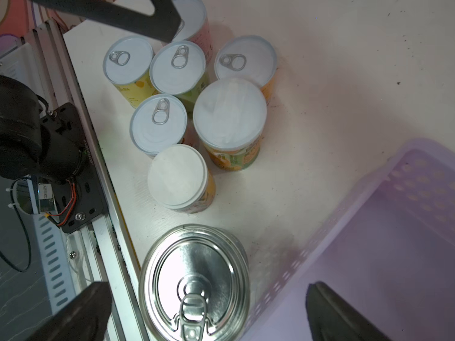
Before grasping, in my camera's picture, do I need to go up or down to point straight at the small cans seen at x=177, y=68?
up
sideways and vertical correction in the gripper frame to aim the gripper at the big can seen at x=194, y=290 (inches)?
0.6 to the left / 2.4 down
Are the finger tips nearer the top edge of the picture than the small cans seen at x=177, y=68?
no
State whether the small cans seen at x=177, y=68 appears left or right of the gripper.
left
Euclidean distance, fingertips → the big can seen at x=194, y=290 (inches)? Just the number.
3.0
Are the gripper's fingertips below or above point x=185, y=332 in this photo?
above
